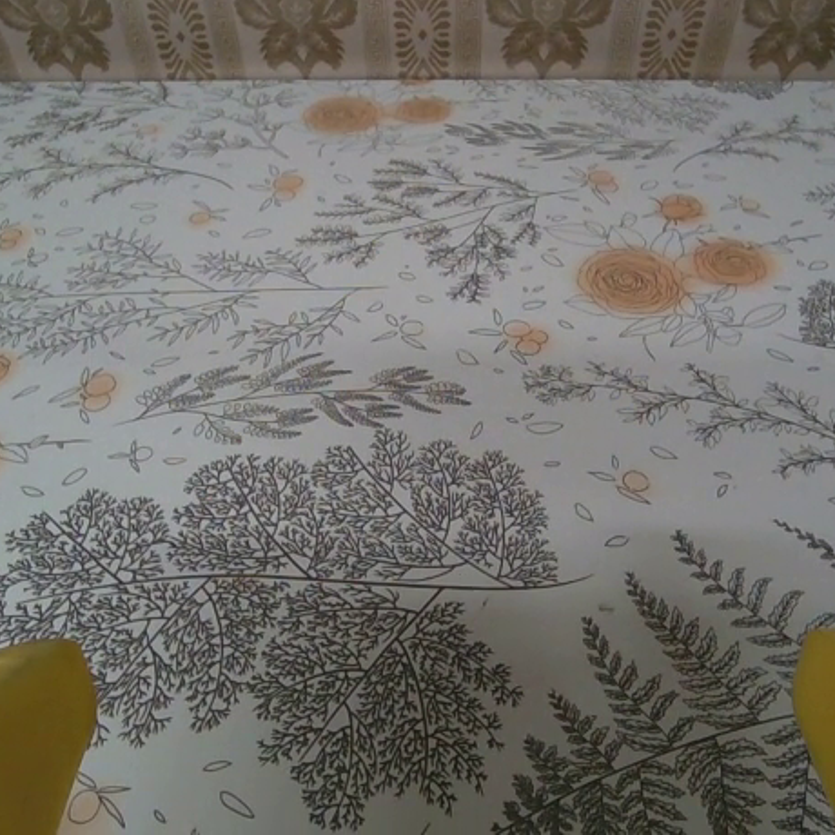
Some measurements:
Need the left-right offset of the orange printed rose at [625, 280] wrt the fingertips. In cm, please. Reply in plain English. Something like 7.2 cm to the right.
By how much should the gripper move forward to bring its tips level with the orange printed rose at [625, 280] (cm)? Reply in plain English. 19.2 cm more.
